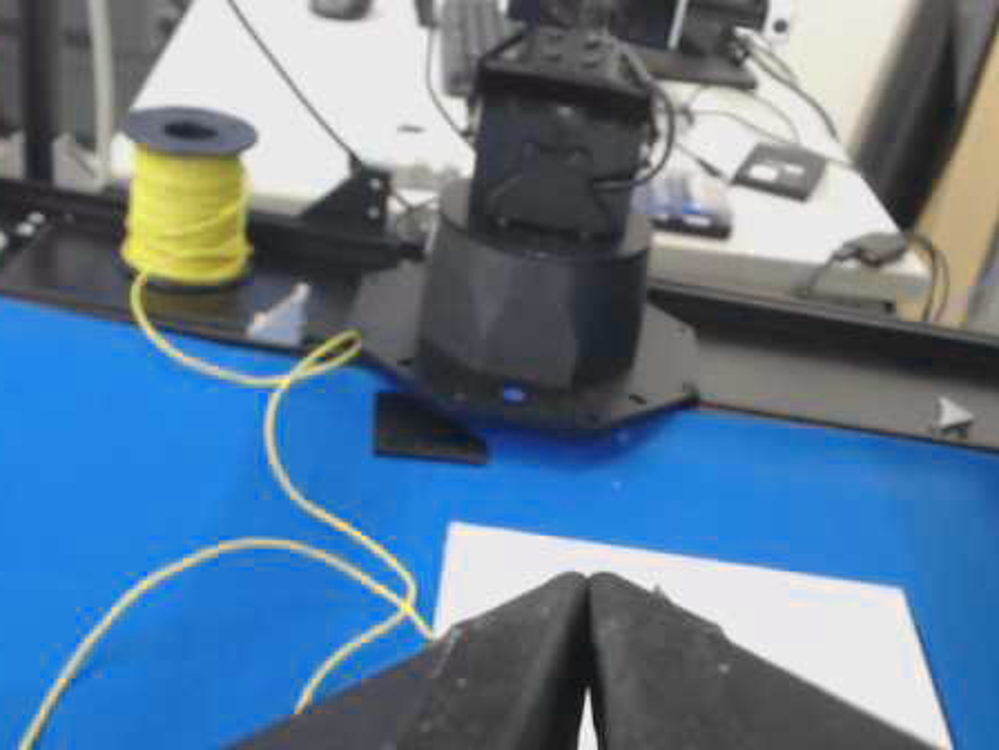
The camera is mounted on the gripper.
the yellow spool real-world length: 109 mm
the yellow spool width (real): 68 mm
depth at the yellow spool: 838 mm
